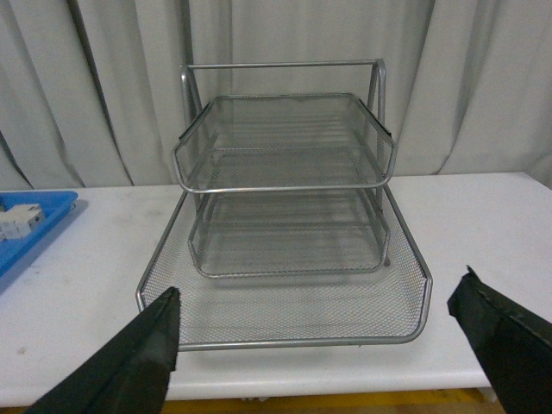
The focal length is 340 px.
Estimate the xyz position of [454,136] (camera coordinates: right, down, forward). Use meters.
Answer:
(0.368, -0.154, 0.704)

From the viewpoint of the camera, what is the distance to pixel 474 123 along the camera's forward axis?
2.227ft

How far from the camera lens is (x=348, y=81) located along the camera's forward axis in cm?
63.2

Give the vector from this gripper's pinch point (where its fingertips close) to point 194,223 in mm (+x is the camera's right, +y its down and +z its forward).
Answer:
(-123, -5, 382)

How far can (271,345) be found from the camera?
0.959ft

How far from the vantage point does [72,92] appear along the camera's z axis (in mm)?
628

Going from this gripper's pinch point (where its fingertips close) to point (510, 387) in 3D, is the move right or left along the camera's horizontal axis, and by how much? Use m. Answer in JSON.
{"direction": "right", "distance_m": 0.047}

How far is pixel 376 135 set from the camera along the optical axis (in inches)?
19.30

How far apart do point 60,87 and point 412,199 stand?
69.8 cm

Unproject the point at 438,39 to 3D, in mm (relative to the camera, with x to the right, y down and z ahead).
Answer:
(282, -299, 592)

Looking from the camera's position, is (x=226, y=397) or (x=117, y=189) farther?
(x=117, y=189)

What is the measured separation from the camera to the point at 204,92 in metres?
0.64

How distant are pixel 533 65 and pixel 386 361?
0.60 metres

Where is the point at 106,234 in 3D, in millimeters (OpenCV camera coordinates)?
(-303, 41, 609)

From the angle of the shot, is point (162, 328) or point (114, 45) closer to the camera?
point (162, 328)

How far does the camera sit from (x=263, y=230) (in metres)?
0.59

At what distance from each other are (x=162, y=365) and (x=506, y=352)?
0.08 metres

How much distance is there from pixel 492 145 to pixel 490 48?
199 mm

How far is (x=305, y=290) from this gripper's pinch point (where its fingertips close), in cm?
38.6

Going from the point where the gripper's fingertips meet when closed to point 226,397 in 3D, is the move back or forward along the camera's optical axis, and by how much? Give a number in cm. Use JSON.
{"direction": "forward", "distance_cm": 25.3}

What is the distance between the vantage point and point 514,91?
2.107ft

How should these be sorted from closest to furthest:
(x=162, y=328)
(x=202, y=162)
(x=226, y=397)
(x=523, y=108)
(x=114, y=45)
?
(x=162, y=328), (x=226, y=397), (x=202, y=162), (x=114, y=45), (x=523, y=108)

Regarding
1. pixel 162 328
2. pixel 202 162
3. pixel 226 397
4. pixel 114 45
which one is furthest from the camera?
pixel 114 45

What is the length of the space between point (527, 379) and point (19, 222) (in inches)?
27.78

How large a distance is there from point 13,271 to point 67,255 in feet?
0.25

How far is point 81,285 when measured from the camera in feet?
1.64
